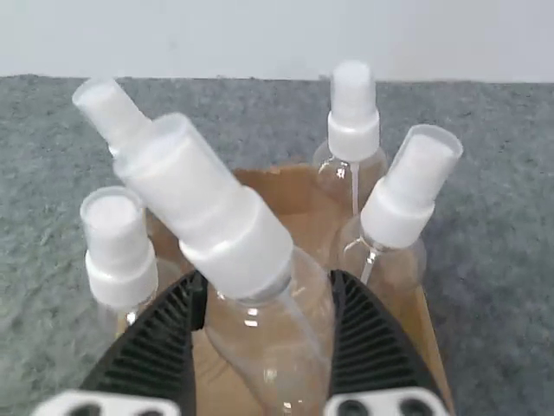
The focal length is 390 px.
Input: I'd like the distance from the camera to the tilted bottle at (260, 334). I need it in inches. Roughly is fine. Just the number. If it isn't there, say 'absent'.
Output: 5
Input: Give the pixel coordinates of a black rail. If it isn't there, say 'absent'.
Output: absent
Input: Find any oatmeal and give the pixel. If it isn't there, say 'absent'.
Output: absent
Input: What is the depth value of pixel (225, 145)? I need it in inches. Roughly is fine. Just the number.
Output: 15
